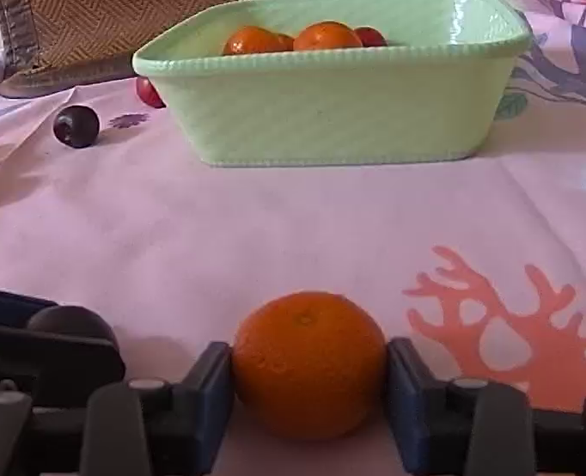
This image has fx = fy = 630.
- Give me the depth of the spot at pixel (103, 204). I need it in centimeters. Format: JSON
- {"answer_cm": 26.2}
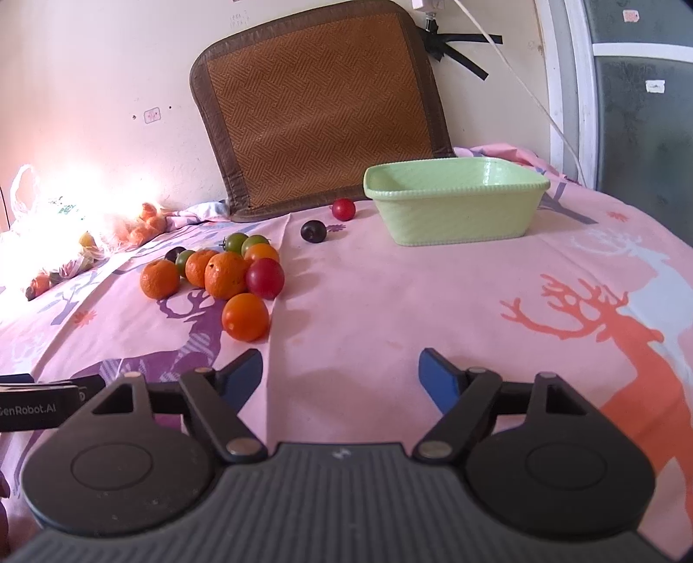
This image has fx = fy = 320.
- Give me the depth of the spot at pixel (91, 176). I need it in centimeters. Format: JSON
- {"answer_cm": 47.5}
